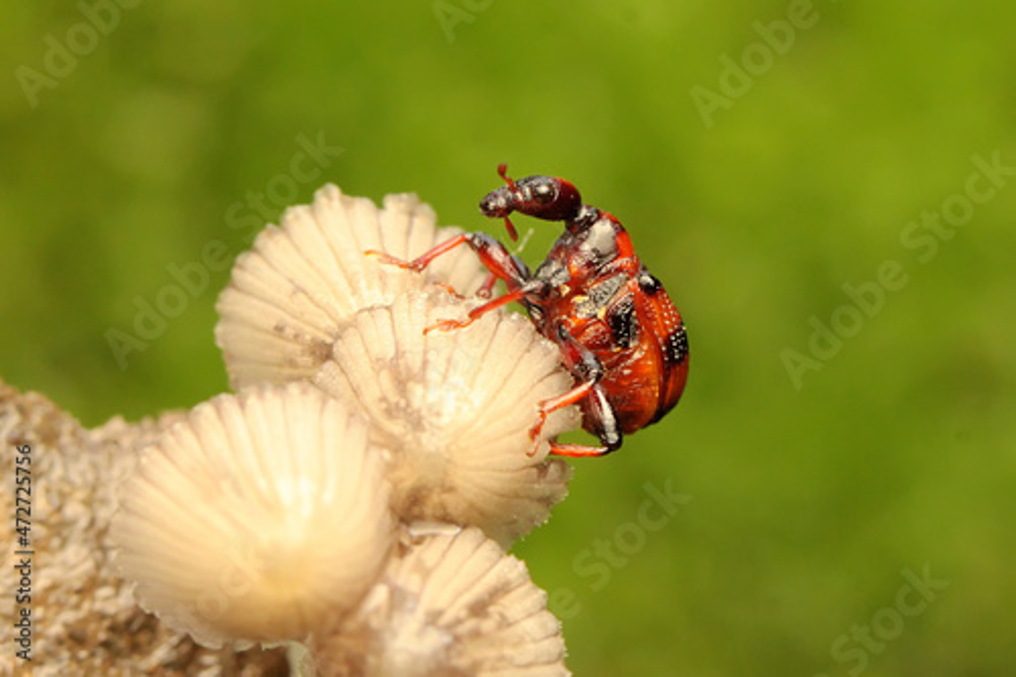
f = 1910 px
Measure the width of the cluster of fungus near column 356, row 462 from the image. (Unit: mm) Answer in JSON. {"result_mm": 12}
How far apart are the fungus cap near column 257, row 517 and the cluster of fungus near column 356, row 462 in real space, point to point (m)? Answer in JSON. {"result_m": 0.003}
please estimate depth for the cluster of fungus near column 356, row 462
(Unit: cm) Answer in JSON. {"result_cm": 4.8}
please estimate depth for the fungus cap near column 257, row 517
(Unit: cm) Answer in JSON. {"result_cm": 4.7}
